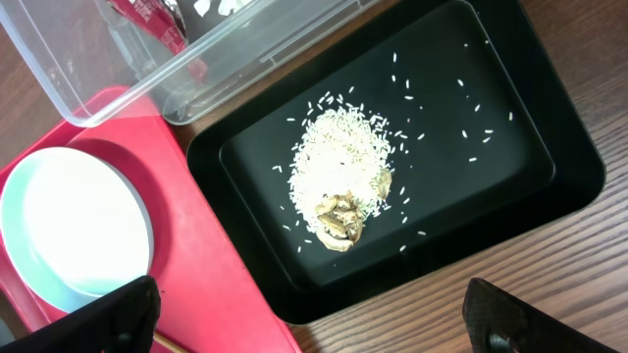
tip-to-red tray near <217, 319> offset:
10.0 cm left, 20.5 cm down and 16.9 cm forward.
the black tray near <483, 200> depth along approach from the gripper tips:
16.0 cm.
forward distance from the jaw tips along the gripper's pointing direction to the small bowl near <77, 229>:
21.8 cm.
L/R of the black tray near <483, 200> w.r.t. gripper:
Right.
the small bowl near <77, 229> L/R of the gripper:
Left.
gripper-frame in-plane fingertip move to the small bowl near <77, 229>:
26.0 cm left and 12.8 cm down.
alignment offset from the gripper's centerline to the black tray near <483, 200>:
14.2 cm right and 5.7 cm down.
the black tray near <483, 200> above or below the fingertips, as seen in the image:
Above.
